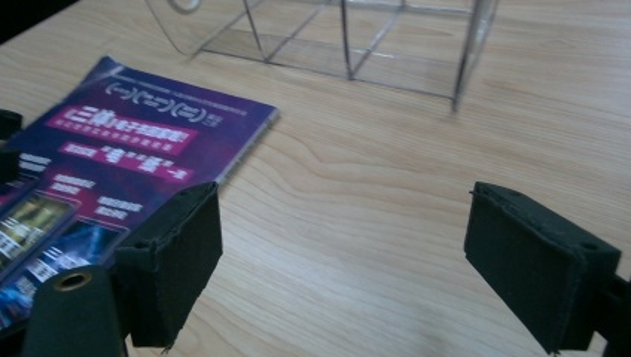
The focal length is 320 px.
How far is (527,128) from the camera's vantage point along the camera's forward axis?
0.640 ft

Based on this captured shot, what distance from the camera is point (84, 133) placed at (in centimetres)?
24.0

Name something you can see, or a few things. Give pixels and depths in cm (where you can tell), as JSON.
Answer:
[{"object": "purple magazine", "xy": [127, 155], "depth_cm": 21.9}, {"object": "clear acrylic organizer", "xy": [350, 37]}]

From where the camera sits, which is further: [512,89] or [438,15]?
[438,15]

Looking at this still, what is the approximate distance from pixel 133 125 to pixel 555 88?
295 mm

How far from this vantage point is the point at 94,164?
0.715ft

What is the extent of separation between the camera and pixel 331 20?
0.309m

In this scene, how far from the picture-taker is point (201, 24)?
1.127ft

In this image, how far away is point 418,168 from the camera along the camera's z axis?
0.189 m

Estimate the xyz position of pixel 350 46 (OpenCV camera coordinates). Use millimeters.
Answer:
(31, -113, 277)

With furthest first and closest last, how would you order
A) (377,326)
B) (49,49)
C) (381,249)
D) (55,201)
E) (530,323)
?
(49,49)
(55,201)
(381,249)
(377,326)
(530,323)

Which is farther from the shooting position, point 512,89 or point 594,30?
point 594,30

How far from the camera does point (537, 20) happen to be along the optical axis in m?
0.260

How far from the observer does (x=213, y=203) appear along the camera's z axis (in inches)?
3.45

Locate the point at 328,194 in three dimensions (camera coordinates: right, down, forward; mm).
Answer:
(8, 9, 187)

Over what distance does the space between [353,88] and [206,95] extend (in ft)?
0.369

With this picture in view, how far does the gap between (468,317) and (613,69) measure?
203 millimetres

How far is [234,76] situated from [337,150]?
128 mm
